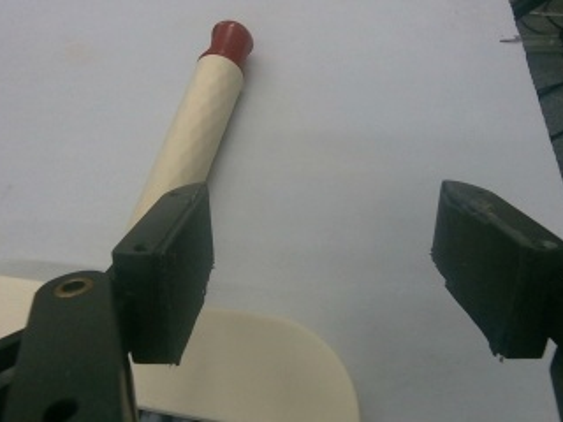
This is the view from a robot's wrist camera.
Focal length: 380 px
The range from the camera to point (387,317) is 133 millimetres.
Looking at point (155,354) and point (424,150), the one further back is point (424,150).
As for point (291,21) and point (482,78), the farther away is point (291,21).
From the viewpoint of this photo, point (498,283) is 73 millimetres away.
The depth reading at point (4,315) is 146 millimetres.
